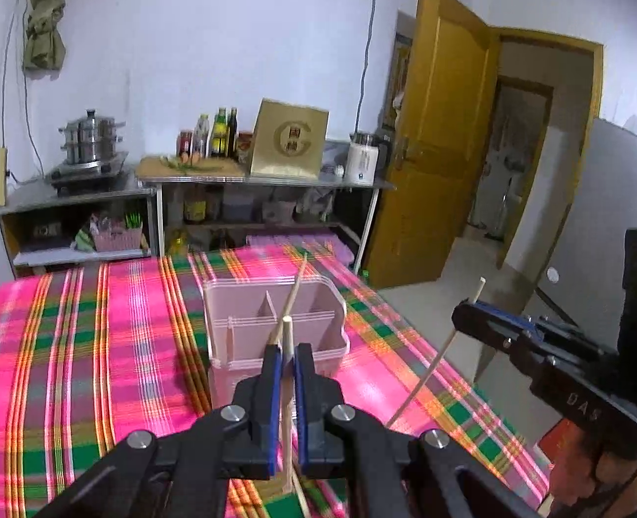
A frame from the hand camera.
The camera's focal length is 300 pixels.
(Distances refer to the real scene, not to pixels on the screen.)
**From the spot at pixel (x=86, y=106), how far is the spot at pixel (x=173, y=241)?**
Approximately 87.7 centimeters

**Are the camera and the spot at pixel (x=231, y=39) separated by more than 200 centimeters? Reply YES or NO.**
NO

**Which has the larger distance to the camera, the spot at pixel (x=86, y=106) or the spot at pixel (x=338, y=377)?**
The spot at pixel (x=86, y=106)

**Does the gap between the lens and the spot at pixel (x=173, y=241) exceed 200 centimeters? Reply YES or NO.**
NO

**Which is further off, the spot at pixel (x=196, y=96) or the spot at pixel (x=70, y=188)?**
The spot at pixel (x=196, y=96)

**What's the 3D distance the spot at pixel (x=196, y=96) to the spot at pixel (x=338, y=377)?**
Approximately 144.4 centimeters

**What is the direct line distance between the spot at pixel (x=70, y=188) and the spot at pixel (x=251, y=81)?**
Approximately 101.6 centimeters

